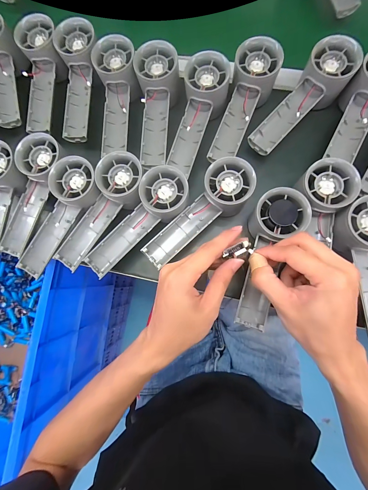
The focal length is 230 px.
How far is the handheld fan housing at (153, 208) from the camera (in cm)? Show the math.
Edges: (84, 262), (184, 175)
Physical span ≈ 16.5 cm
Apparent span = √((184 - 84)² + (262 - 175)²) = 133 px
Depth = focal length · physical span / apparent span = 230 · 16.5 / 133 = 28.5 cm
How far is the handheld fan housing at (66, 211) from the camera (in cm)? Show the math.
Edges: (88, 161), (20, 268)
Physical span ≈ 16.3 cm
Apparent span = √((88 - 20)² + (268 - 161)²) = 127 px
Depth = focal length · physical span / apparent span = 230 · 16.3 / 127 = 29.5 cm
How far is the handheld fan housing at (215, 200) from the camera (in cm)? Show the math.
Edges: (247, 161), (157, 269)
Physical span ≈ 16.8 cm
Apparent span = √((247 - 157)² + (269 - 161)²) = 141 px
Depth = focal length · physical span / apparent span = 230 · 16.8 / 141 = 27.4 cm
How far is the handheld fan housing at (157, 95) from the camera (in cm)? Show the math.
Edges: (154, 39), (162, 164)
Physical span ≈ 16.3 cm
Apparent span = √((162 - 154)² + (164 - 39)²) = 125 px
Depth = focal length · physical span / apparent span = 230 · 16.3 / 125 = 30.0 cm
